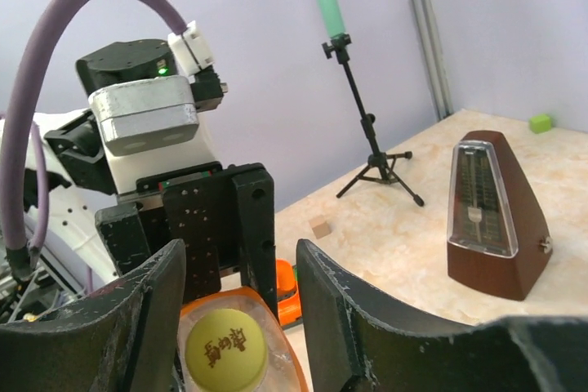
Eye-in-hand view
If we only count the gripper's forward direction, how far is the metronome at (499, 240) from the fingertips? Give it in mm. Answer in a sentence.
For the fingertips to be even with the metronome at (499, 240), the arm must advance 145 millimeters.
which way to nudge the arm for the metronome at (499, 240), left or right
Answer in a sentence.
To center on the metronome at (499, 240), the arm must translate right.
